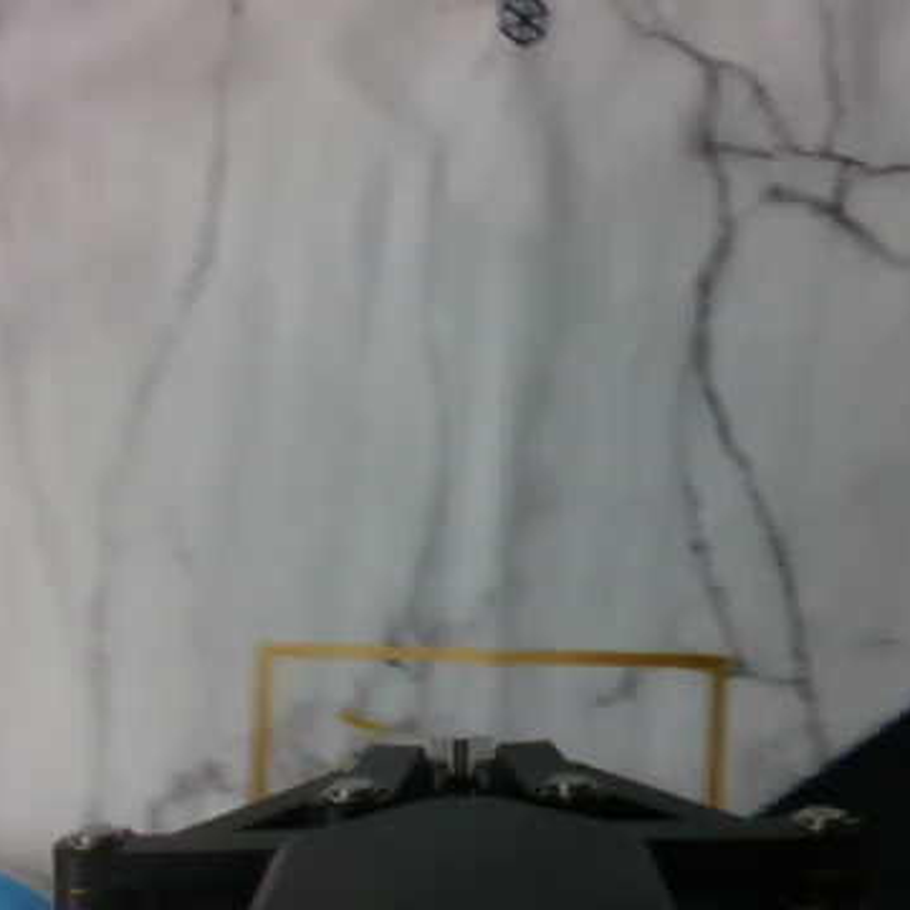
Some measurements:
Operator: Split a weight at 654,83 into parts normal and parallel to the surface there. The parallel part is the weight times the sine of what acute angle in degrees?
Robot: 0 deg
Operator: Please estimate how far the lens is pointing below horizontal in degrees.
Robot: 84 deg
